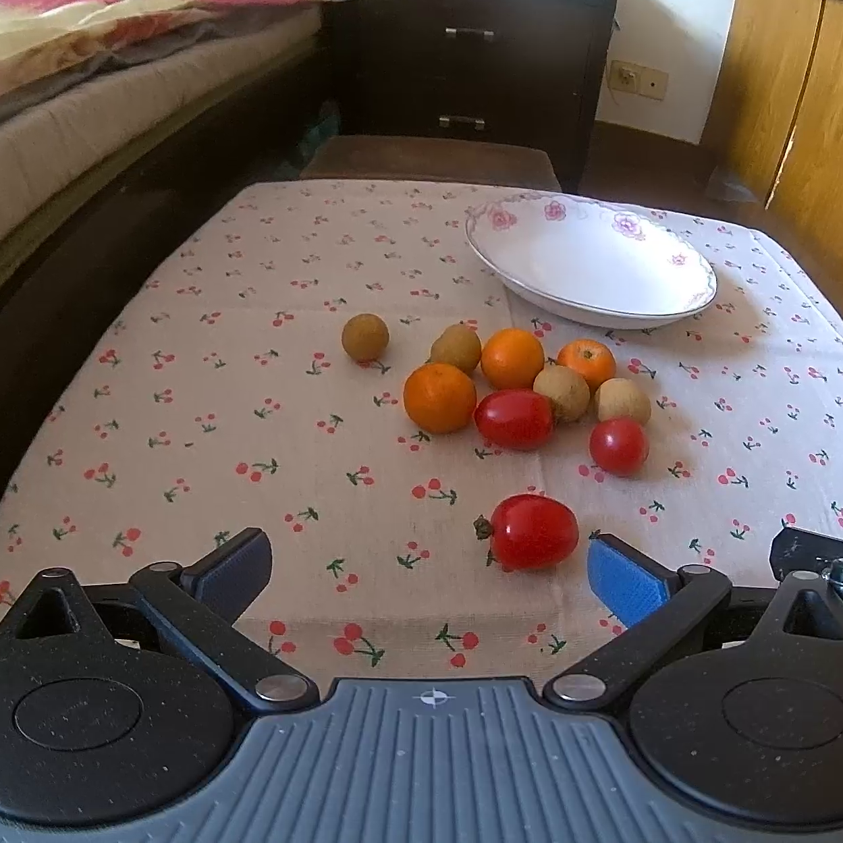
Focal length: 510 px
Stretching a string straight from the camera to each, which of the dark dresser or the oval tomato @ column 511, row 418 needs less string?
The oval tomato.
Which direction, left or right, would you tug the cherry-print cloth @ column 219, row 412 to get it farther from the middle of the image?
Left.
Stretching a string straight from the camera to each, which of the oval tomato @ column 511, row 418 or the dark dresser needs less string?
The oval tomato.
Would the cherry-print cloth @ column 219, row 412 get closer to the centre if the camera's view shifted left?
Yes.
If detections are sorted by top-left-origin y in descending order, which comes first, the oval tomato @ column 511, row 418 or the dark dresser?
The oval tomato.
